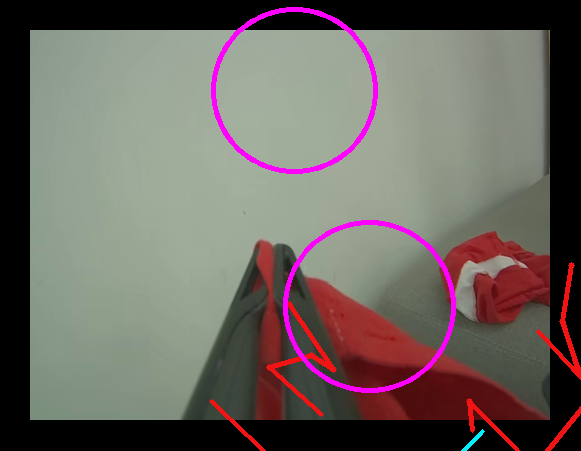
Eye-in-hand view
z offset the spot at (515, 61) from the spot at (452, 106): 0.180 m
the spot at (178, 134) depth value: 0.519 m
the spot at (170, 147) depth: 0.513 m
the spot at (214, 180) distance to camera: 0.564 m
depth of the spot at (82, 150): 0.440 m
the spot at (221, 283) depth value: 0.590 m
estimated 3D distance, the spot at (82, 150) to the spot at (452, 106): 0.977 m
